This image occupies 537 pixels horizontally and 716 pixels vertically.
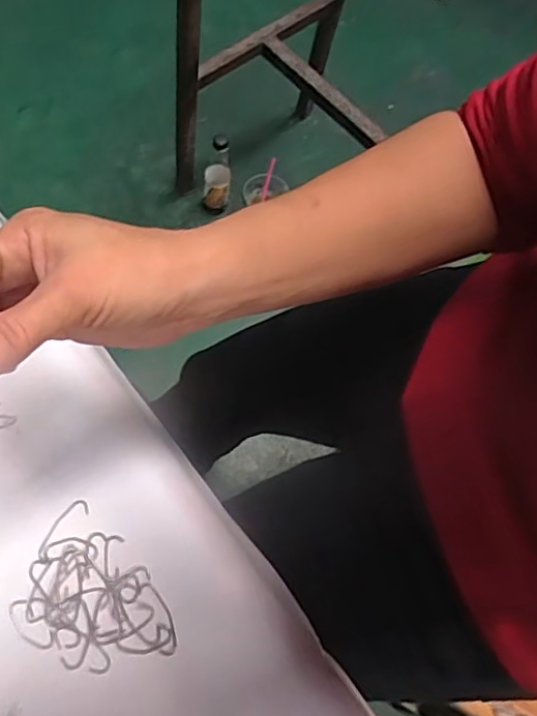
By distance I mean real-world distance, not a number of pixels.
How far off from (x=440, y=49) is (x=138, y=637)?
1.657 m

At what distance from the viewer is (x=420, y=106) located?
1.584m

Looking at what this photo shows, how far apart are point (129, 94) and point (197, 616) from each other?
4.539 feet

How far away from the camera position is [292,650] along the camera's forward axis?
0.350 meters

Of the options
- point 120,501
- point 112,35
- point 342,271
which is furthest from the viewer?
point 112,35

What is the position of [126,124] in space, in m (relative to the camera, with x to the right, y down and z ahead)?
(-0.353, -0.575, 1.423)

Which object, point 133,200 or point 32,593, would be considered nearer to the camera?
point 32,593

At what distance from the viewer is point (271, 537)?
1.662 feet

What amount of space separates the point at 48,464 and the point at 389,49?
4.987 feet

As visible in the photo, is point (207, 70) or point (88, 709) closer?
point (88, 709)

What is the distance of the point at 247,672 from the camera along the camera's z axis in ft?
1.119

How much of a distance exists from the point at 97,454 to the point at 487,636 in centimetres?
26.7

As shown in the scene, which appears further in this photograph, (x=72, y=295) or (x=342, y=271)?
(x=342, y=271)

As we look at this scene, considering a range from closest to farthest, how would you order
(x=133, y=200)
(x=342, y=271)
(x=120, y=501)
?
1. (x=342, y=271)
2. (x=120, y=501)
3. (x=133, y=200)

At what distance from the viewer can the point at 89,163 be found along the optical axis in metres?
1.414

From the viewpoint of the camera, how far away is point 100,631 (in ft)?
1.111

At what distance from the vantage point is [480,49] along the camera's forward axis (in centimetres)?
166.0

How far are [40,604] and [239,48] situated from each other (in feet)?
3.460

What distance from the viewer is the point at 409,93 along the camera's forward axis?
156.3 centimetres

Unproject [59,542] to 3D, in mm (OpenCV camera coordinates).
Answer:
(-128, 111, 353)

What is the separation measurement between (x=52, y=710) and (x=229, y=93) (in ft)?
4.532

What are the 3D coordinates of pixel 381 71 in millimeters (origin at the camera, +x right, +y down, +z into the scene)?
(268, -716, 1538)

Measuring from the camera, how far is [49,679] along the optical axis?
32.7 centimetres
